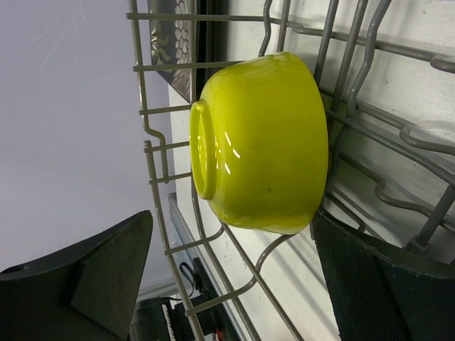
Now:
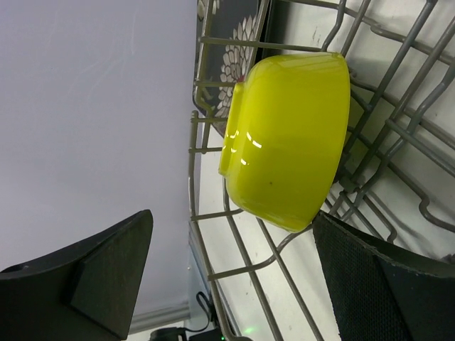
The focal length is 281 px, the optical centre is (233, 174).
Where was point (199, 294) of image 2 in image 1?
[182, 264]
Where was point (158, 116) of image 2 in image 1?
[122, 88]
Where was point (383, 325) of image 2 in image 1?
on the gripper
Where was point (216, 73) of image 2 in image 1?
[170, 30]
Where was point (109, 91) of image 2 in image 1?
[64, 63]
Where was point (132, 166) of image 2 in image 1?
[101, 143]
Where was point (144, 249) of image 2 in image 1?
on the gripper
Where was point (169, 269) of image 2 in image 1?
[154, 246]
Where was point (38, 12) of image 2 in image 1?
out of view
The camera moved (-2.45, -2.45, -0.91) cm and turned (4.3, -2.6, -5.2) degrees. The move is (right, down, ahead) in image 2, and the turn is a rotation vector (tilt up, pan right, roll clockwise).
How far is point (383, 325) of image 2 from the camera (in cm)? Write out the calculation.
In image 1: it moves with the camera, so can't triangulate
Depth by eye ≈ 8.0 cm
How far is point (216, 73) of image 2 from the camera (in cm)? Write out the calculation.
In image 1: (170, 30)
Lens distortion: small
Without the rotation = (170, 30) rotated by (-4.3, 2.6, 5.2) degrees = (197, 52)
Parallax in y = 52 − 73 = -21 px
Pixels from centre = 52 − 174 = -122 px
Depth = (focal length × move down − pixels from centre × move ahead) ÷ parallax = (281 × (-2.45) − (-122) × (-0.91)) ÷ (-21) = (-688.45 − 111.02) ÷ (-21) = -799.47 ÷ (-21) = 38.1 cm
